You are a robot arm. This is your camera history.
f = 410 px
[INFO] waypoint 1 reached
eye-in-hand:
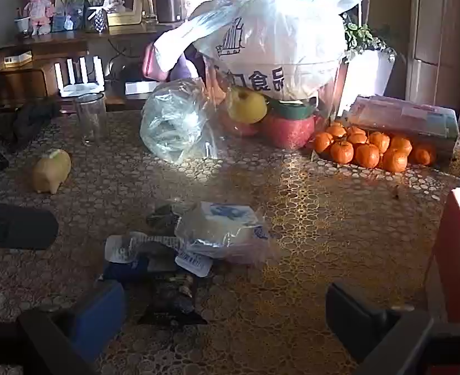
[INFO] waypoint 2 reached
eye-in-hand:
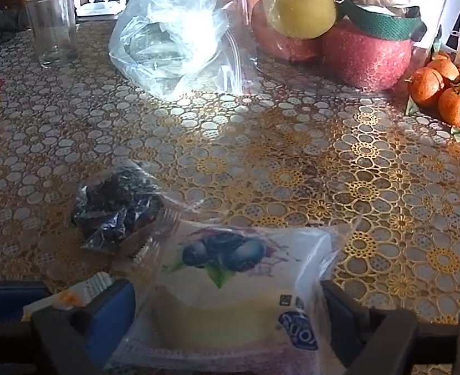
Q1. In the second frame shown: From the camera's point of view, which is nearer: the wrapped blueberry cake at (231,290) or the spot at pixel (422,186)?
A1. wrapped blueberry cake at (231,290)

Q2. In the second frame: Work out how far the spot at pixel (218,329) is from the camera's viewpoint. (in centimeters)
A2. 12.2

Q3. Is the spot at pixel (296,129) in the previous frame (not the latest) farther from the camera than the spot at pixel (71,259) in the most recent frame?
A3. Yes

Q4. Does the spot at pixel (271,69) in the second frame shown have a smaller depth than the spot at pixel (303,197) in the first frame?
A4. Yes

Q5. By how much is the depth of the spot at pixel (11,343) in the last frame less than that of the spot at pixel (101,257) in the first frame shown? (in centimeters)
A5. 35.1

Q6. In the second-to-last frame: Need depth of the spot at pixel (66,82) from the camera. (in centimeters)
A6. 203.3

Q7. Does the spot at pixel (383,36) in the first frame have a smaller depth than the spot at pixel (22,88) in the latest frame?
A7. No

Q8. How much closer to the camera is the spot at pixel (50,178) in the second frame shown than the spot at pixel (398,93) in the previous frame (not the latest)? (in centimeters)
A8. 152.2

